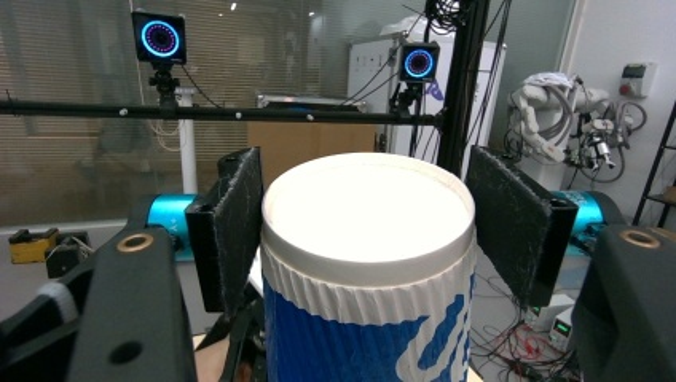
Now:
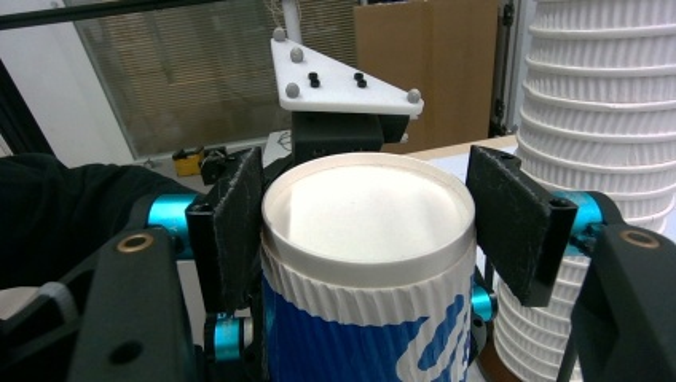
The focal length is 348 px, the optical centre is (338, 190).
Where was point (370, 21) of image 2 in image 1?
[263, 133]
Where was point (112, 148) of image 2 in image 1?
out of view
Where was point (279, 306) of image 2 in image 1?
on the gripper
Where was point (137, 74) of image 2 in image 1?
out of view
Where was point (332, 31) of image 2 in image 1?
[227, 125]
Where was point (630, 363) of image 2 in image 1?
on the gripper
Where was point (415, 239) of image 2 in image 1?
moved
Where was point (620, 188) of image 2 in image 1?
out of view
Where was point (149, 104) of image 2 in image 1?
out of view
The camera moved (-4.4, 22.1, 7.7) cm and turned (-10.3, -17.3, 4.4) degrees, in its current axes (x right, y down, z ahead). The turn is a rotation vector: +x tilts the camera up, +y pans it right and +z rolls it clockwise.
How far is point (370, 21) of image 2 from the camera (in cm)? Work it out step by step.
In image 1: (263, 133)
Lens distortion: small
Corrected for the turn = (263, 133) rotated by (10.3, 17.3, -4.4) degrees = (362, 70)
Parallax in y = 70 − 21 = 49 px
Pixels from centre = 70 − 190 = -120 px
Depth = (focal length × move down − pixels from centre × move ahead) / parallax = (348 × 22.1 − (-120) × 7.7) / 49 = (7690.8 − (-924)) / 49 = 8614.8 / 49 = 175.8 cm
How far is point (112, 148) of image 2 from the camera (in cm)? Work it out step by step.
In image 1: out of view, so can't triangulate
Depth ≈ 245.8 cm
